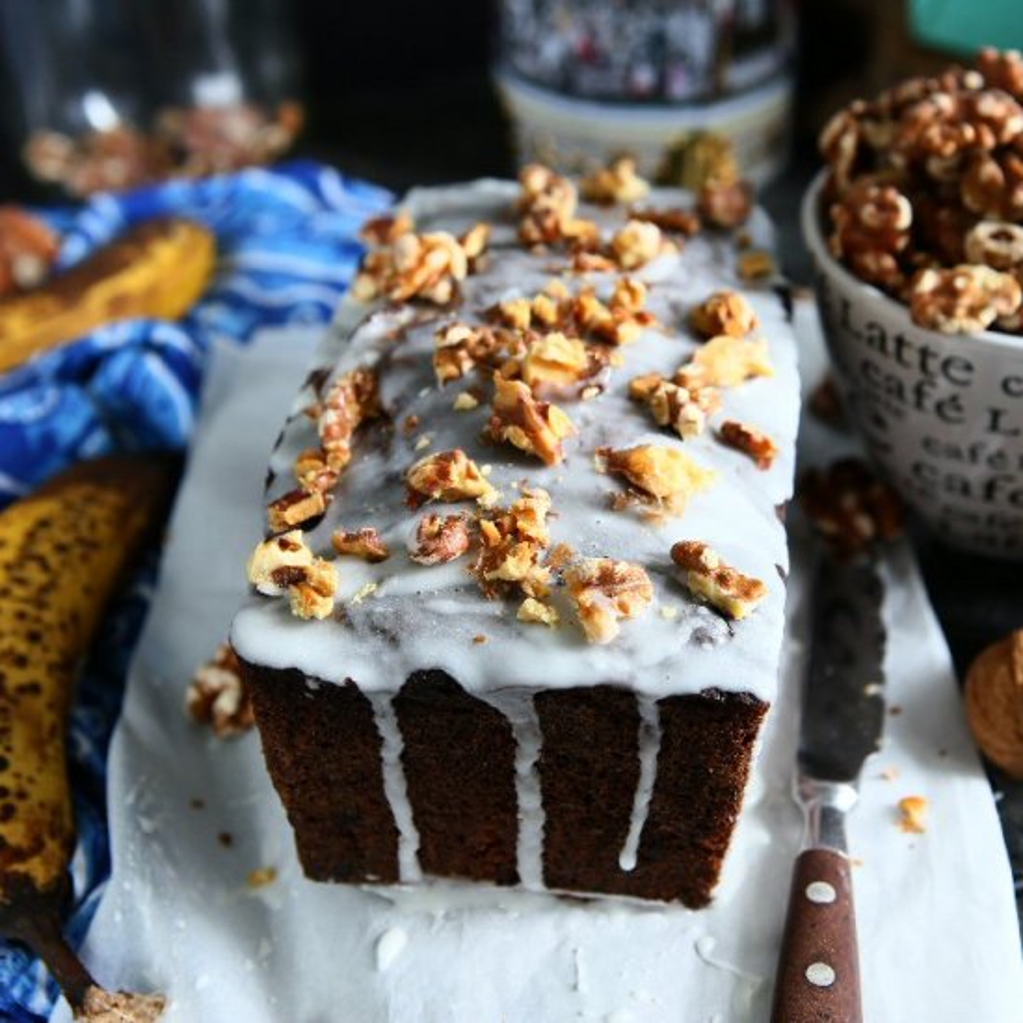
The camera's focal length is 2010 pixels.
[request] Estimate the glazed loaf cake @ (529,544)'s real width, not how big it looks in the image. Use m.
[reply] 0.120 m
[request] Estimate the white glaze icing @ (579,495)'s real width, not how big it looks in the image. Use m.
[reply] 0.119 m
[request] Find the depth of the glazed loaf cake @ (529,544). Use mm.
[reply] 441 mm
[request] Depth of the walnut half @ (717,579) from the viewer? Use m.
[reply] 0.435 m
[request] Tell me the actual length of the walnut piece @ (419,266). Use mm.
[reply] 36 mm
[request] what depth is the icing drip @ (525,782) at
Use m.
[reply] 0.462 m
